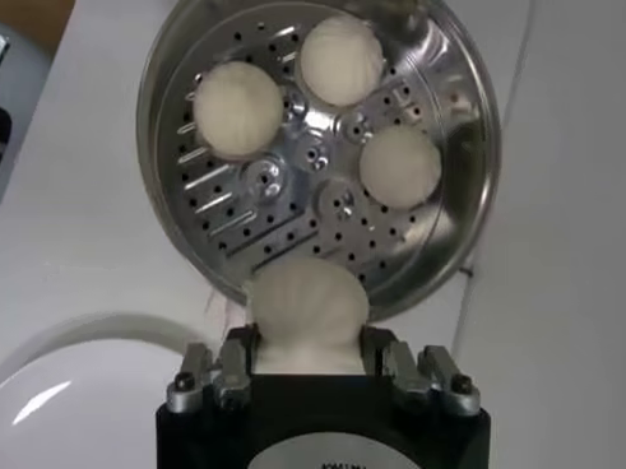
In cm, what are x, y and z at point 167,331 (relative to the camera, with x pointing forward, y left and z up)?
(48.8, 17.4, -11.6)

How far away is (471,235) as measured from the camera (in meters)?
0.36

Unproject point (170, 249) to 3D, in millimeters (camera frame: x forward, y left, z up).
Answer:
(494, 173, -18)

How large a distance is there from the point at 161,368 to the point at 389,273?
0.28 m

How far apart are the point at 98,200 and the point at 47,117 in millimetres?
112

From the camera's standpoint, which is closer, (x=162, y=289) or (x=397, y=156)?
(x=397, y=156)

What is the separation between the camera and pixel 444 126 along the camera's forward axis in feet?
1.39

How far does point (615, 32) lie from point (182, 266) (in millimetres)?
570

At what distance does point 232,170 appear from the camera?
0.38 metres

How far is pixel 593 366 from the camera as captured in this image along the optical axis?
40.0 centimetres

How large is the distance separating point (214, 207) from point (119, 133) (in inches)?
8.27

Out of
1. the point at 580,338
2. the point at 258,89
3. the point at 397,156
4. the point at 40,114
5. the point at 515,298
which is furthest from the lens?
the point at 515,298

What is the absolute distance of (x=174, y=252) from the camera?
0.49 metres

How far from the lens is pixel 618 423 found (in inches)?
14.29

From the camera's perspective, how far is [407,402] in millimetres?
145

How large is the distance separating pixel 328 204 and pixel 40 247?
33.3 centimetres

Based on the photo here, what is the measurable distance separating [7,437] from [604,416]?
1.930 ft

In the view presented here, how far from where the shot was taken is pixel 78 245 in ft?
1.53

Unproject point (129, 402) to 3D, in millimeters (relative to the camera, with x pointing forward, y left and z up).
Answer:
(466, 212, -193)

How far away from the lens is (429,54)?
0.40 meters

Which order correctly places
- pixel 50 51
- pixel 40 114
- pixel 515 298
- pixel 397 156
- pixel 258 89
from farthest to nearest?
pixel 50 51
pixel 515 298
pixel 40 114
pixel 397 156
pixel 258 89

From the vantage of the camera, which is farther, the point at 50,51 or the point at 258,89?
the point at 50,51

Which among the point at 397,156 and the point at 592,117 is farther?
the point at 592,117
